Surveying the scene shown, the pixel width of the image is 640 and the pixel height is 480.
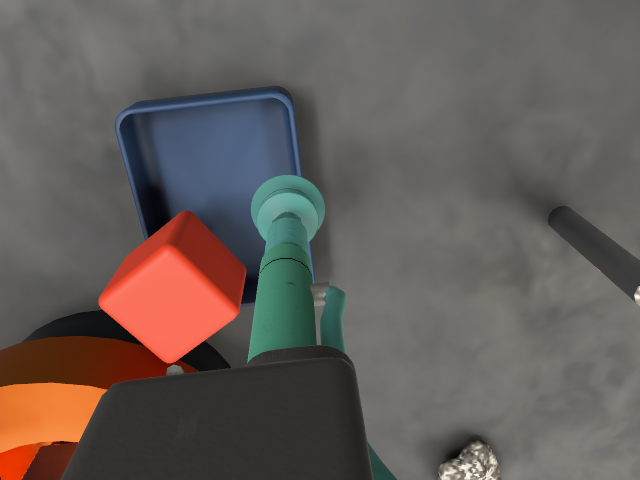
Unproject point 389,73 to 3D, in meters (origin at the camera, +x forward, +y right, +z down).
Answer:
(0.279, 0.037, -0.089)

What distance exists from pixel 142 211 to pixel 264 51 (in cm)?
10.7

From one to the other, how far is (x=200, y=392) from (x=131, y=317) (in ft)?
0.66

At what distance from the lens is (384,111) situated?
28.7cm

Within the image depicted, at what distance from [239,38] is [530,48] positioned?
0.15 meters

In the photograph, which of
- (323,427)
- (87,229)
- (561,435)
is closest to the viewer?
(323,427)

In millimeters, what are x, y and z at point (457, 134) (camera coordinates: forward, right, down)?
(295, 78, -60)

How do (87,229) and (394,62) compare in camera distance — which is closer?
(394,62)

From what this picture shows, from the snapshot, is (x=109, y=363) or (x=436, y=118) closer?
(x=109, y=363)

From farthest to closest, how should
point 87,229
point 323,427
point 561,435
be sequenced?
1. point 561,435
2. point 87,229
3. point 323,427

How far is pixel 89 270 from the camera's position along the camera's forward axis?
0.32 metres

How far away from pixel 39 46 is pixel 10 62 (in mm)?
18

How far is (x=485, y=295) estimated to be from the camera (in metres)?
0.34

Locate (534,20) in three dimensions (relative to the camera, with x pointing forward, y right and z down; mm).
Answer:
(271, 112, -115)

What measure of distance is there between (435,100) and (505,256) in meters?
0.11

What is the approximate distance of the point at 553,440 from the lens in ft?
1.30

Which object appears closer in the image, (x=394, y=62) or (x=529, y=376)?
(x=394, y=62)

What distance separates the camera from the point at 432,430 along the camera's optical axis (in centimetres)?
38.8

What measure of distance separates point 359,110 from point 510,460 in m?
0.30

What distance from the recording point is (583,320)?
35.2 cm

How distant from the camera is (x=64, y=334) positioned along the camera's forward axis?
12.23 inches

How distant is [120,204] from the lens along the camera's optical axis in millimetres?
303

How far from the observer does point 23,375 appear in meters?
0.25
